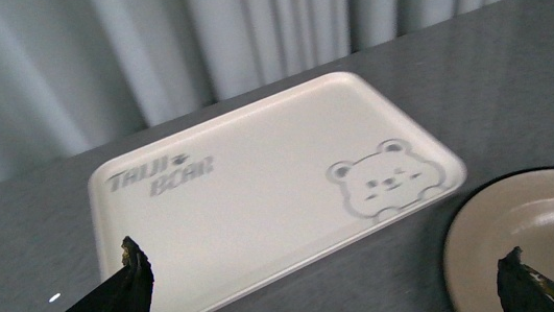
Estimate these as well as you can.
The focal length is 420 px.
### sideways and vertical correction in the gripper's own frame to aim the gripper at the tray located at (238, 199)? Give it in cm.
5.9 cm to the left; 18.3 cm down.

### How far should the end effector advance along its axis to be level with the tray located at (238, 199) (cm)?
32.5 cm.

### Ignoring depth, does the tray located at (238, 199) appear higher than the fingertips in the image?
Yes.

